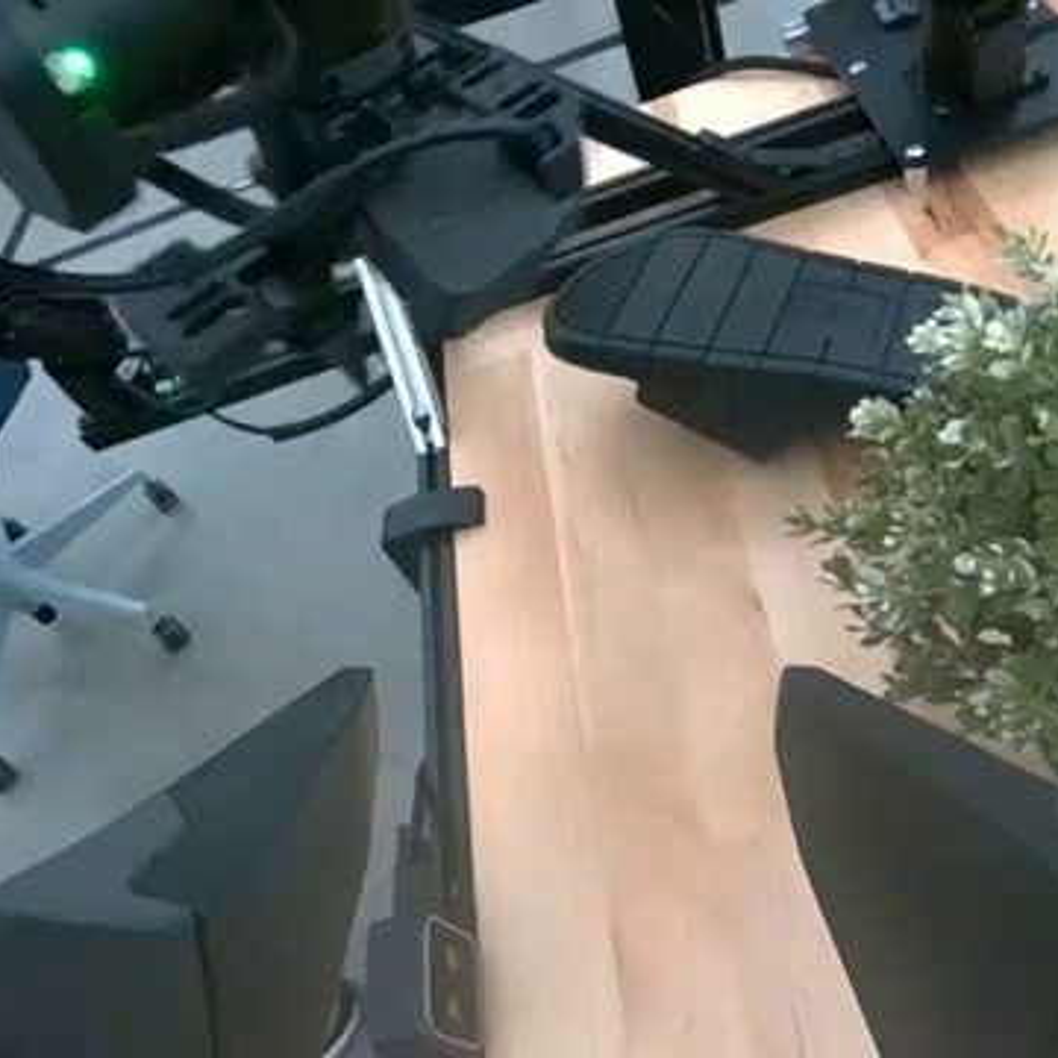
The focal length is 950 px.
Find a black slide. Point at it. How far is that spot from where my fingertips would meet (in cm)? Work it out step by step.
Where the fingertips would meet: at (590, 697), depth ≈ 10.9 cm
Black slide: at (753, 327), depth ≈ 45.0 cm
Ahead = object depth - fingertip depth = 45.0 - 10.9 = 34.1 cm
Right of the fingertips ≈ 11.1 cm
Down from the fingertips ≈ -11.7 cm
Distance = sqrt(ahead^2 + right^2 + down^2) = sqrt(34.1^2 + 11.1^2 + (-11.7)^2) = 37.7 cm
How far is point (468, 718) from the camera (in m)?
0.466
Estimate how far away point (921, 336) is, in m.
0.258
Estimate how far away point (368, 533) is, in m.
1.796
